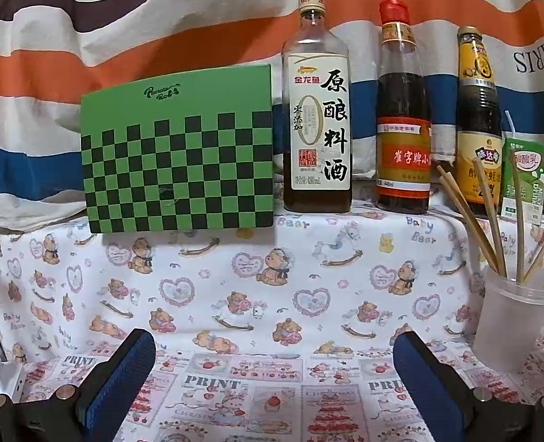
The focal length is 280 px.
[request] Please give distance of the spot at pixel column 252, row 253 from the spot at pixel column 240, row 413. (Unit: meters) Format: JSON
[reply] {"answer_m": 0.141}
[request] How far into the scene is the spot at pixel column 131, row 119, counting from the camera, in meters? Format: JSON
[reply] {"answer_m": 0.203}
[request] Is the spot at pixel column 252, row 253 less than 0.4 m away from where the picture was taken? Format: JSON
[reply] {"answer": true}
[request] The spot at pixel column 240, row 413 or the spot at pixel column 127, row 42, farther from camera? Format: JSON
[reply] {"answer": "spot at pixel column 127, row 42"}
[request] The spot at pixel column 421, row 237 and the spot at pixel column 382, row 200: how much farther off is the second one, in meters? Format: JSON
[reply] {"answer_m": 0.044}
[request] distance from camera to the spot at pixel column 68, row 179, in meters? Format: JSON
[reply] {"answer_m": 0.277}
